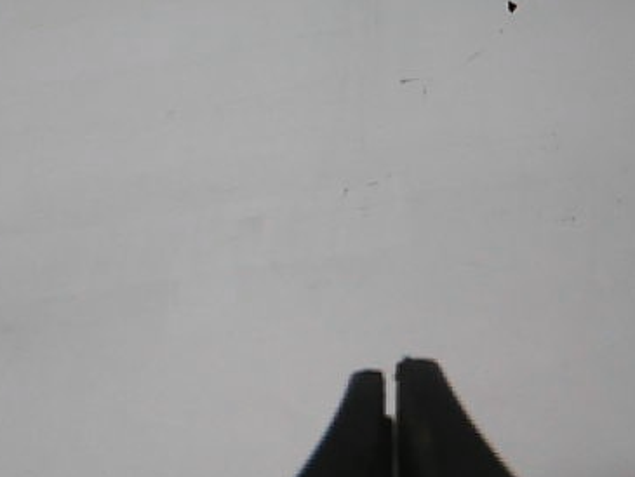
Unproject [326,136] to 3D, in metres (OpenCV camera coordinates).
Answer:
(0.004, -0.044, 0.372)

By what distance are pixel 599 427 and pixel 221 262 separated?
0.17 metres

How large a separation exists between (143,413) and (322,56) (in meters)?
0.17

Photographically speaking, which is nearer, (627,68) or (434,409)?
(434,409)

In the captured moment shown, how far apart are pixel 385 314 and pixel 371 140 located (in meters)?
0.08

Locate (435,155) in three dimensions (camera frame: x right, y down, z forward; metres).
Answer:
(0.050, -0.035, 0.359)

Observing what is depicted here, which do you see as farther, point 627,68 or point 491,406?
point 627,68

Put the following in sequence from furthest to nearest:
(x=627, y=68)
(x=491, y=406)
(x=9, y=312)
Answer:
1. (x=9, y=312)
2. (x=627, y=68)
3. (x=491, y=406)

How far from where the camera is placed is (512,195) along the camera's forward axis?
1.141 ft

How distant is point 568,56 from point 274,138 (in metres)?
0.13

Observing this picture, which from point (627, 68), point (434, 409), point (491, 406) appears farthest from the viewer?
point (627, 68)

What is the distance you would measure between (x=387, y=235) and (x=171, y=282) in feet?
0.31

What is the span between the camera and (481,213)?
0.35 metres

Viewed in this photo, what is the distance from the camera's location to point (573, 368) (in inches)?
12.82

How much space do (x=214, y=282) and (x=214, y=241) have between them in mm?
18

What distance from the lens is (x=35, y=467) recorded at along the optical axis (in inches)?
14.23

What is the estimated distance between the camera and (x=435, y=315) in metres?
0.34

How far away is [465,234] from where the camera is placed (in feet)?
1.14

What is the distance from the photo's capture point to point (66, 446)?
361 millimetres

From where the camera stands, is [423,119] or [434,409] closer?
[434,409]

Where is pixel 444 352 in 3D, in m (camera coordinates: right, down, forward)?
(0.050, 0.045, 0.338)

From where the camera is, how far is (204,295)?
1.199 feet

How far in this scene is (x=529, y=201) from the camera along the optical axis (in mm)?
346
